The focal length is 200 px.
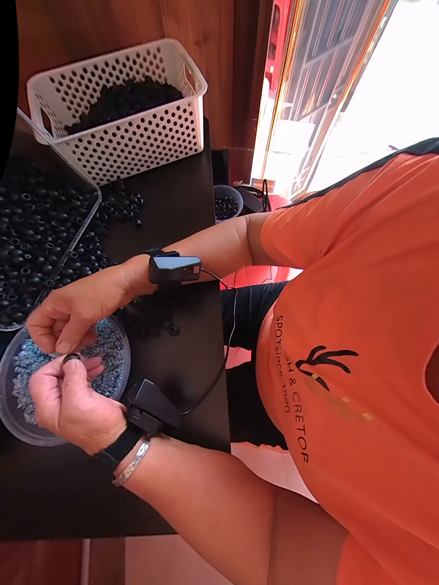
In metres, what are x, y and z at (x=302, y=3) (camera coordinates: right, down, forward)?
(0.165, -0.572, 0.395)

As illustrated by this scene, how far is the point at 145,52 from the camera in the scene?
1.336ft

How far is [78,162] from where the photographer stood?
0.37 m

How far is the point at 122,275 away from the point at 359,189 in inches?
10.67

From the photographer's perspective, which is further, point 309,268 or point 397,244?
point 309,268

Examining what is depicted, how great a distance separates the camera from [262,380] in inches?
14.99

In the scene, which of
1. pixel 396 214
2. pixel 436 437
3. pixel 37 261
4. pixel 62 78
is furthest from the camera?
pixel 62 78

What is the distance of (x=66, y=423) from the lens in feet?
0.63

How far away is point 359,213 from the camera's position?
17.7 centimetres

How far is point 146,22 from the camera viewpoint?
16.13 inches

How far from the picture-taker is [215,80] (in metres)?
0.52

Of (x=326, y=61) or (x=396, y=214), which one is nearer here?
(x=396, y=214)

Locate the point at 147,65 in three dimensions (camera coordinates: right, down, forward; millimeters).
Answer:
(-153, -480, 423)

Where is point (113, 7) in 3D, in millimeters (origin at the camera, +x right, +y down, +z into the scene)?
(-202, -543, 381)

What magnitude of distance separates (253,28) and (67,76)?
0.41 m

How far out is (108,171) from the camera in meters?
0.41

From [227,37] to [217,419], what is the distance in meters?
0.81

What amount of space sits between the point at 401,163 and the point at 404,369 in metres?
0.16

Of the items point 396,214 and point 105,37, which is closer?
point 396,214

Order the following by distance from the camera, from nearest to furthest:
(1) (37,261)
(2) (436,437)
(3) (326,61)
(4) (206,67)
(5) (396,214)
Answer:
(2) (436,437) < (5) (396,214) < (1) (37,261) < (4) (206,67) < (3) (326,61)

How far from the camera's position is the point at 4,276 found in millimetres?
325

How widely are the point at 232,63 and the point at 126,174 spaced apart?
422 millimetres

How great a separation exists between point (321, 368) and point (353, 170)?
2.23 metres
